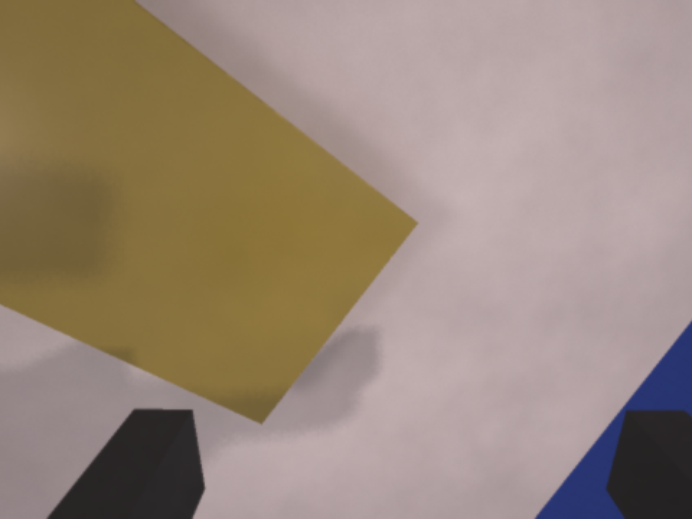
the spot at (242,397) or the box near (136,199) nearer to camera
box near (136,199)
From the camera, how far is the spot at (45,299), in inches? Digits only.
5.5
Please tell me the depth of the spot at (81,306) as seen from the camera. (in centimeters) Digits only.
14.3
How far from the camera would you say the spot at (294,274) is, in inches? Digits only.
6.0
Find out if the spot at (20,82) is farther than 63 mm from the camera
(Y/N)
Y.
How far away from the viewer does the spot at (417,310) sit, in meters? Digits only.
0.195
